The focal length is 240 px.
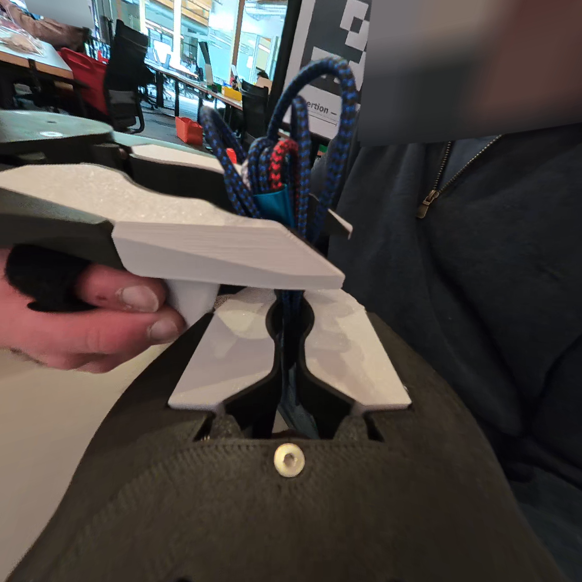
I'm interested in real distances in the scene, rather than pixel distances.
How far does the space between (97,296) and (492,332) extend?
0.28 meters

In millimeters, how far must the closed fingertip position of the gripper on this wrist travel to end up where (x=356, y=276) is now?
186

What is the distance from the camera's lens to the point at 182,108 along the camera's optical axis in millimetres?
4896

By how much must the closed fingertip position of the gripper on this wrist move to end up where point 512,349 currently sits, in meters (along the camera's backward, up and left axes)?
(-0.064, -0.060, -0.188)

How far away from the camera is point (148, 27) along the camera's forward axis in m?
4.73

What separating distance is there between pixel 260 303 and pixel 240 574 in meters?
0.07

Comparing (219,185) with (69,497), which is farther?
(219,185)

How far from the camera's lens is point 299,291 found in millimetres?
98

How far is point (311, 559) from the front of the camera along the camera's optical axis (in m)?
0.04

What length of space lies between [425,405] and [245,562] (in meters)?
0.05

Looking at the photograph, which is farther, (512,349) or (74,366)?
(512,349)

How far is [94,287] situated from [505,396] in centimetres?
30.8

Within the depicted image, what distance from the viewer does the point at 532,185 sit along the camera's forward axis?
0.674ft

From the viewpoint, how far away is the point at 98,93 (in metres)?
1.67

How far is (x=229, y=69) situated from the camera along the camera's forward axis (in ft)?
15.65

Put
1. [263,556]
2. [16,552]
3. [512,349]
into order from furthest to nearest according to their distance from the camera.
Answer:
[512,349] > [16,552] > [263,556]

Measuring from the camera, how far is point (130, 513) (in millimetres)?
42

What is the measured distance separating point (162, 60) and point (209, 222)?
711.1cm

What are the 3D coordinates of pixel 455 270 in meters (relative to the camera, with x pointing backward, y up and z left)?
(-0.238, 0.020, -0.160)

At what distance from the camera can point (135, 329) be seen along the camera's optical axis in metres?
0.09

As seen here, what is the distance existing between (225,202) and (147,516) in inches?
3.96

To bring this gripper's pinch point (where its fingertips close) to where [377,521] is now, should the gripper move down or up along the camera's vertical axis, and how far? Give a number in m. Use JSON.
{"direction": "down", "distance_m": 0.049}

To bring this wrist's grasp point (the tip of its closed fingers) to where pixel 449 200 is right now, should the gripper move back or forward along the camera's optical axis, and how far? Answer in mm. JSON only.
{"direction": "forward", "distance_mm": 115}

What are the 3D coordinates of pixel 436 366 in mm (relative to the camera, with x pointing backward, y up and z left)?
(-236, -74, -141)

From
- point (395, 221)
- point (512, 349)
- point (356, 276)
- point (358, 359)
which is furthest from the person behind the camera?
point (356, 276)

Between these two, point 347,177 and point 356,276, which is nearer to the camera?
point 356,276

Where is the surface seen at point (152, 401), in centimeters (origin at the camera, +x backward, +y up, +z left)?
(-6.4, -2.9, 3.6)
